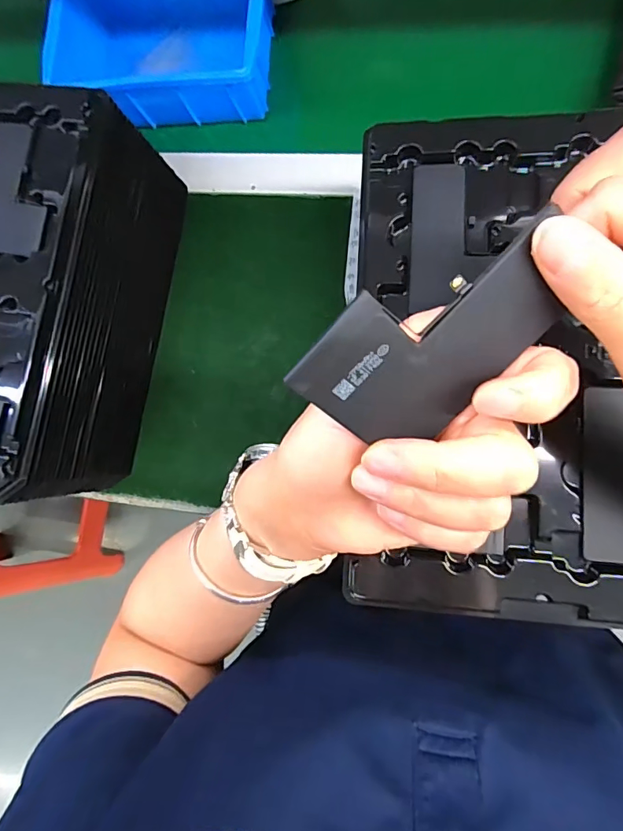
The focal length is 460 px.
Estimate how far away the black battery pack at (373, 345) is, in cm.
15.3
